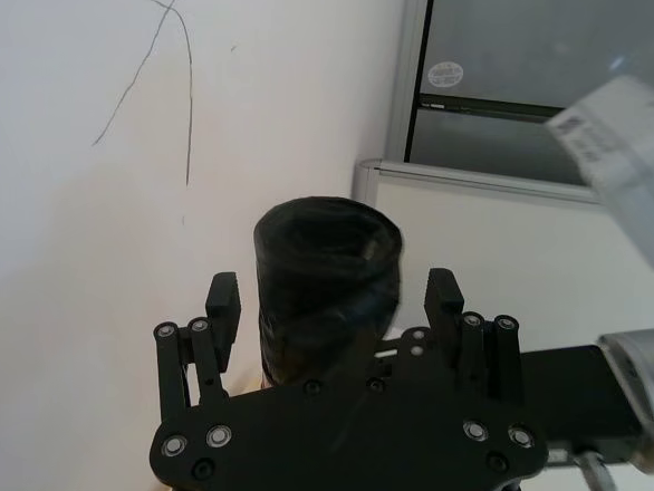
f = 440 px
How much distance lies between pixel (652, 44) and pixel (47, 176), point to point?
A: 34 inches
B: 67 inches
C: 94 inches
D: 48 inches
D
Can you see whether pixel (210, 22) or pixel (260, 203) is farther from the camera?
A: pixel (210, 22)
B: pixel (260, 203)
B
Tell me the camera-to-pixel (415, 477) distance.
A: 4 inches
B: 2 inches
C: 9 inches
A
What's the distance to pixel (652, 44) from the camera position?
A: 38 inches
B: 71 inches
A
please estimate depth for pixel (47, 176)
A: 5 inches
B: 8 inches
B
